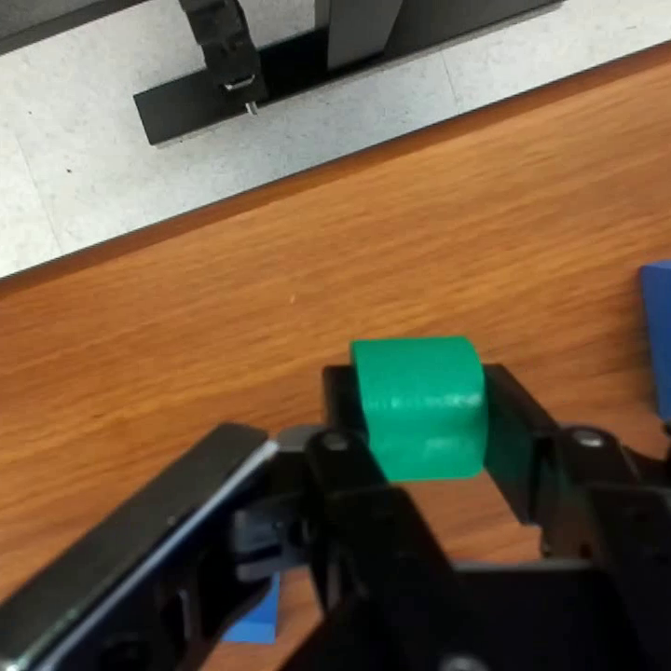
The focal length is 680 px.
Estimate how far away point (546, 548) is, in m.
0.130
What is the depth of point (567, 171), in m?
0.243
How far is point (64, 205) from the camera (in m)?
0.978
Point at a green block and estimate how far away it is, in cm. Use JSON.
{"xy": [423, 399], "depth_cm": 15.5}
